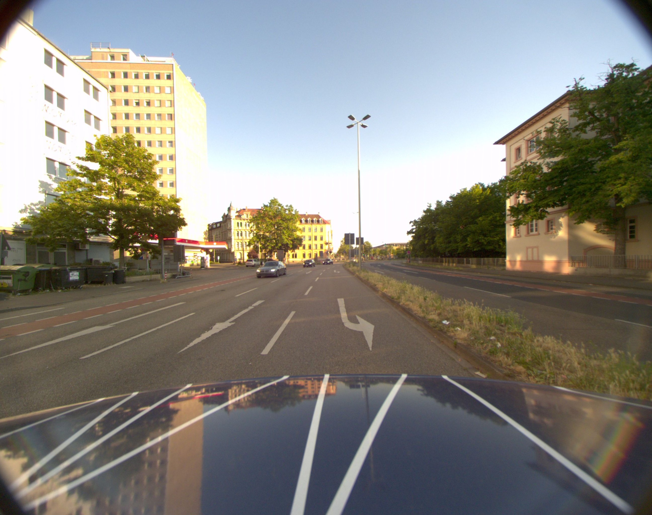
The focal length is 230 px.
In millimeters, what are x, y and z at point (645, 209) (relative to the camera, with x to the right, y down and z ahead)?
(21101, -3367, 15190)

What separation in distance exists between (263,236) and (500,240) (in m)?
46.8

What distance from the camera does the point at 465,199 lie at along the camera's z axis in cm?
3045

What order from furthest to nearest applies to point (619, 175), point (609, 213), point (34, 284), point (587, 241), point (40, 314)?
point (587, 241), point (609, 213), point (34, 284), point (619, 175), point (40, 314)

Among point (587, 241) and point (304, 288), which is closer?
point (304, 288)

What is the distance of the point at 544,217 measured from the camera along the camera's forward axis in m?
16.5

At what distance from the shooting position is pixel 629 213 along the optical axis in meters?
16.0

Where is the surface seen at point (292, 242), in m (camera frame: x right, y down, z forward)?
(-8.33, -4.15, 54.32)

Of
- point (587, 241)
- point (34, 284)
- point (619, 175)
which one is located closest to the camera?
point (619, 175)

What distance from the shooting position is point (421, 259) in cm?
5333

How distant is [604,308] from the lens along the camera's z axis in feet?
23.0

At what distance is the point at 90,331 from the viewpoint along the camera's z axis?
5.84 metres

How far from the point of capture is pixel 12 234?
50.5ft

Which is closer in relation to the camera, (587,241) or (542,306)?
(542,306)

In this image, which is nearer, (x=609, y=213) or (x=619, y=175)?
(x=619, y=175)

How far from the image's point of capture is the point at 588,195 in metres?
13.3

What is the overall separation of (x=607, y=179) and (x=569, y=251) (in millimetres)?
6800

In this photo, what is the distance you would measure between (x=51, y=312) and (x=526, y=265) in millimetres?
30317

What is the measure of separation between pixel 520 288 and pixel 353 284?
8.56 m

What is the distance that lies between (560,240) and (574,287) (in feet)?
22.7

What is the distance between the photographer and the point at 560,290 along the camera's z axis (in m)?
10.9

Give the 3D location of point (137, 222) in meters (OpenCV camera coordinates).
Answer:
(-15.21, -2.98, 18.37)

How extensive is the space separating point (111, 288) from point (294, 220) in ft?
146
